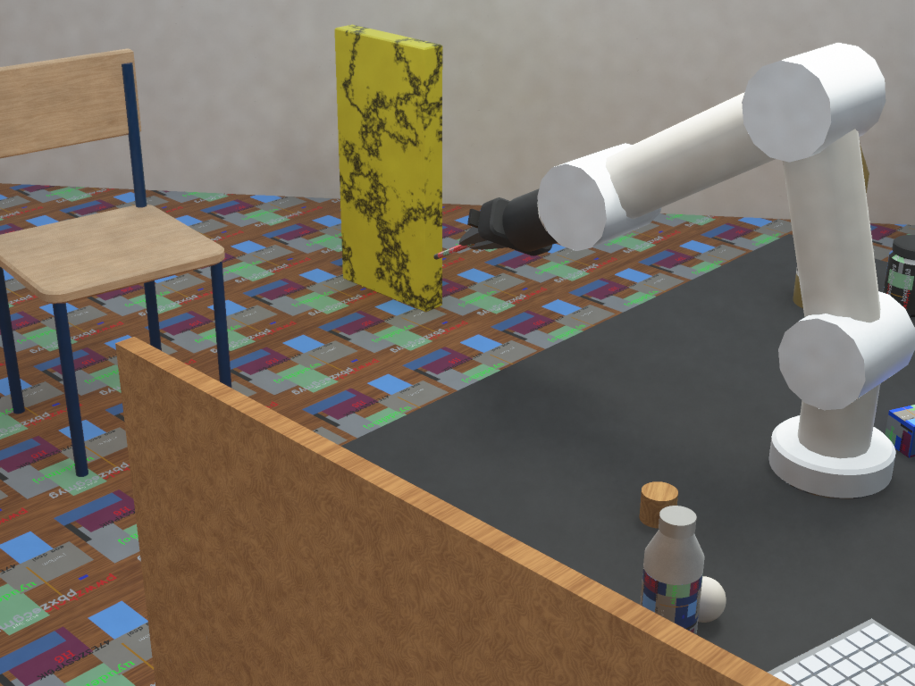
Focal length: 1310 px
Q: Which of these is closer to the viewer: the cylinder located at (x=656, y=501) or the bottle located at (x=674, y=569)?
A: Looks like the bottle.
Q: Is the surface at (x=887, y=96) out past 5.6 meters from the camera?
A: No.
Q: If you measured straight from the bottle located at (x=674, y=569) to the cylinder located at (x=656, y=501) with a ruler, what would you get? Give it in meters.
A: Approximately 0.21 meters.
